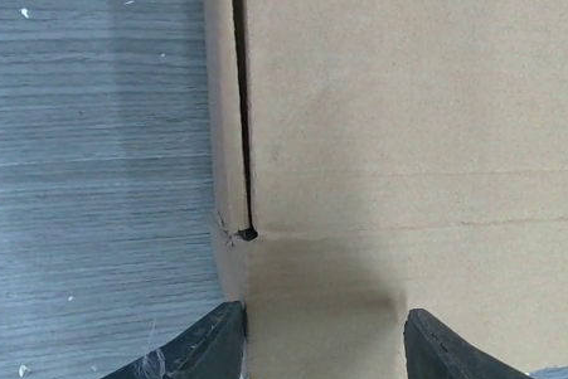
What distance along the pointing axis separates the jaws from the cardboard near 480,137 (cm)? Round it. around 5 cm
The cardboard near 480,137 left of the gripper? no
